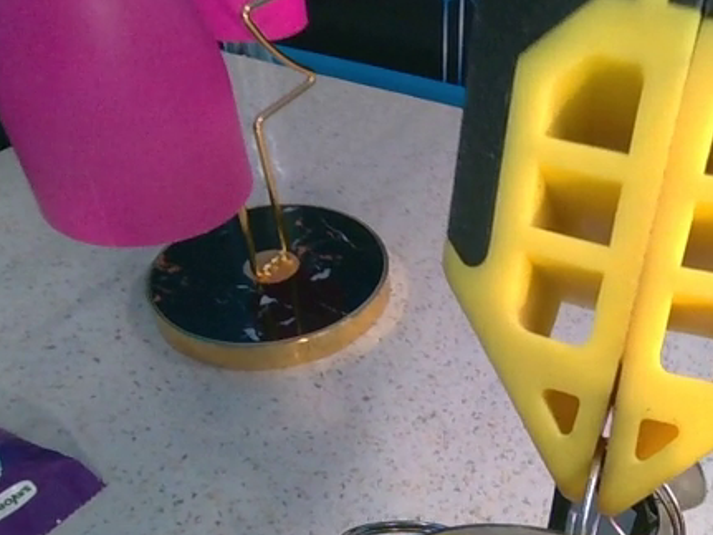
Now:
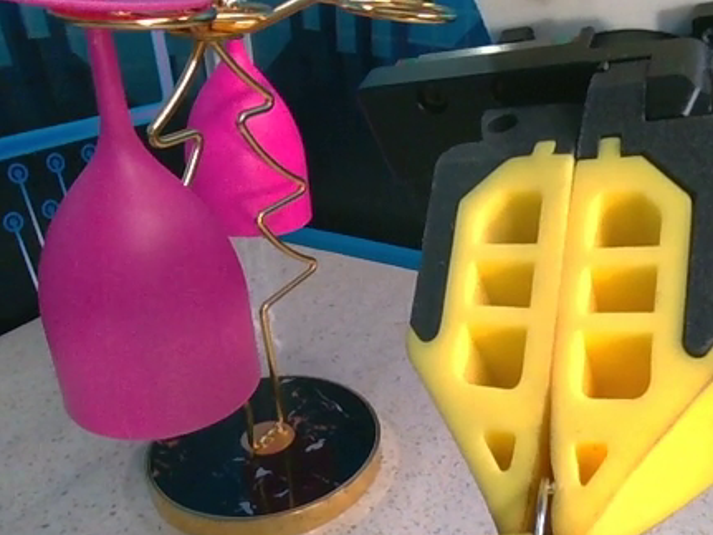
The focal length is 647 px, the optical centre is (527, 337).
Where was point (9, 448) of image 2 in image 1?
[7, 271]
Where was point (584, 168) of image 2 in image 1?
moved
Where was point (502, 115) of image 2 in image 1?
moved
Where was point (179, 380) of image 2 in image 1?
[159, 180]
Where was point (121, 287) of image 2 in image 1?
[78, 63]
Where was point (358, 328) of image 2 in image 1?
[364, 159]
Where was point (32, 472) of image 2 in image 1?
[33, 296]
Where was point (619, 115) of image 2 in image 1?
moved
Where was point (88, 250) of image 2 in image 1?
[31, 14]
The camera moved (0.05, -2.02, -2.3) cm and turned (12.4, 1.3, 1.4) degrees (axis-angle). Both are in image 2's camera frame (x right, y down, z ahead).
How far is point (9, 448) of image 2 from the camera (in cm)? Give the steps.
In image 1: (7, 271)
Lens distortion: too large to triangulate
Depth ≈ 44.9 cm
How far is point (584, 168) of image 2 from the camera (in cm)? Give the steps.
In image 1: it moved, so can't triangulate
Depth ≈ 10.7 cm
